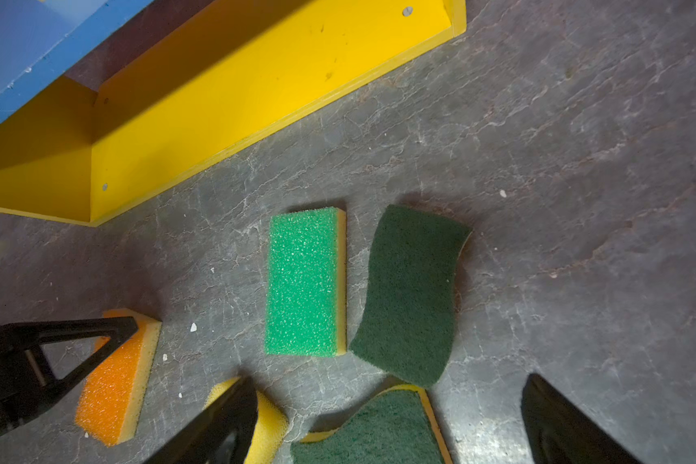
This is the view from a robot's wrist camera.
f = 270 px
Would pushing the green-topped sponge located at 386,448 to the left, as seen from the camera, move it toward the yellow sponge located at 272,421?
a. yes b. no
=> a.
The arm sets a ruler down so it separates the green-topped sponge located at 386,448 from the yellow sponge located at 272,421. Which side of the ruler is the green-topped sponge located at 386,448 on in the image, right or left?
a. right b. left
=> a.
